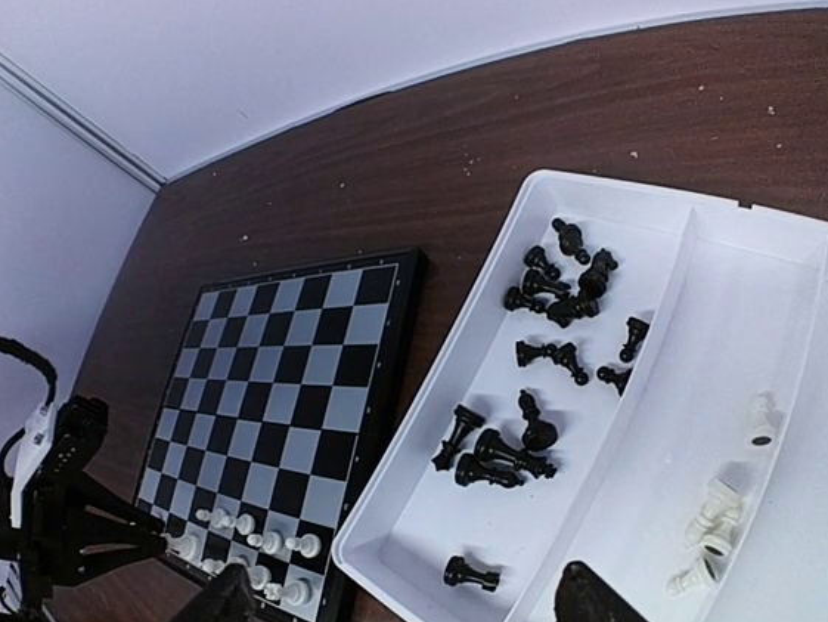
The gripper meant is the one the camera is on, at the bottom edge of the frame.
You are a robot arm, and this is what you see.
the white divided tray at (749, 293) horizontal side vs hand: right
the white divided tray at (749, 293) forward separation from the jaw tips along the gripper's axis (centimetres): 15.7
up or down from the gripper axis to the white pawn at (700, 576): down
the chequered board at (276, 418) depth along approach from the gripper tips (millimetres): 246
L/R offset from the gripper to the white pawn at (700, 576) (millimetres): right 137
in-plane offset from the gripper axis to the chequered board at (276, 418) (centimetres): left 9.3 and down 12.5
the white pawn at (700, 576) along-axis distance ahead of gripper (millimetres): 57
